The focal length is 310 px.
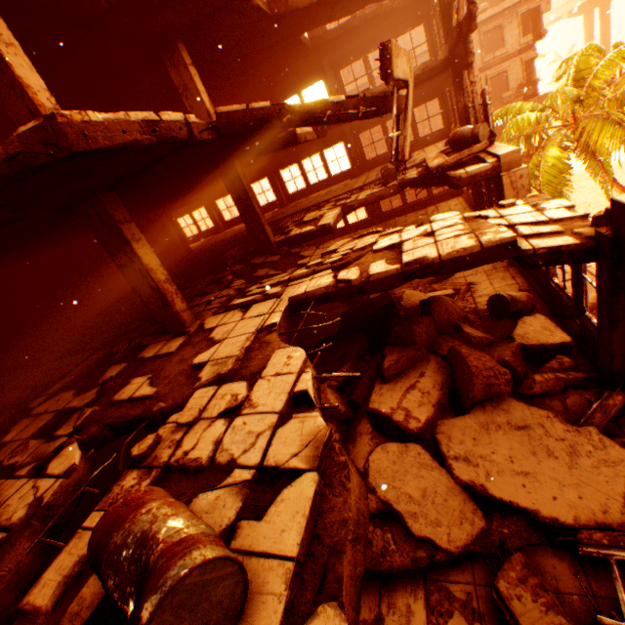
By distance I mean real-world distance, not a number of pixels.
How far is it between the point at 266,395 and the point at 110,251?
173 inches

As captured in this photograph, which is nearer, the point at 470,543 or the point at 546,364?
the point at 470,543

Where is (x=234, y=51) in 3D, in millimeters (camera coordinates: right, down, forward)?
(-2541, -8549, 10227)

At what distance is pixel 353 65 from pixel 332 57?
77.6 ft

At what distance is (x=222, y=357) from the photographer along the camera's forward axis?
4449 millimetres

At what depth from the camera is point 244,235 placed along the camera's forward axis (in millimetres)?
14906

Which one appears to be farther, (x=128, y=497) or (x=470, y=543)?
(x=470, y=543)

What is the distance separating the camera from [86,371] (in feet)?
21.9

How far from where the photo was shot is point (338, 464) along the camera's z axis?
2.38m

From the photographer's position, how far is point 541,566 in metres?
3.53

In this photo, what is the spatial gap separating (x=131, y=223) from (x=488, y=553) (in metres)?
7.27

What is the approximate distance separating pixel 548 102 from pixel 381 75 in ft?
79.6

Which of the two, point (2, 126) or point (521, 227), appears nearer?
point (521, 227)

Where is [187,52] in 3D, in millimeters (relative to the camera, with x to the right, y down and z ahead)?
(-3369, -6988, 8391)

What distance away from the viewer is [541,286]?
24.9 feet

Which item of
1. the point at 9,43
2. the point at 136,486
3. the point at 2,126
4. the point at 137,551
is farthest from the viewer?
the point at 2,126

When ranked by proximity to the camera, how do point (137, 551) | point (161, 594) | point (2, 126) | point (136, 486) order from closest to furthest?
point (161, 594), point (137, 551), point (136, 486), point (2, 126)

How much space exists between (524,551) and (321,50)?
17920mm

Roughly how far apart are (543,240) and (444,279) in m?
5.58

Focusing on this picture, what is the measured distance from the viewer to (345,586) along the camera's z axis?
5.60 feet

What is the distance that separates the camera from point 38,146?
2.83m

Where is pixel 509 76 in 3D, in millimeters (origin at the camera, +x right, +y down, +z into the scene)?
(15231, -18254, 24188)

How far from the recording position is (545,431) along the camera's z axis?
432 cm
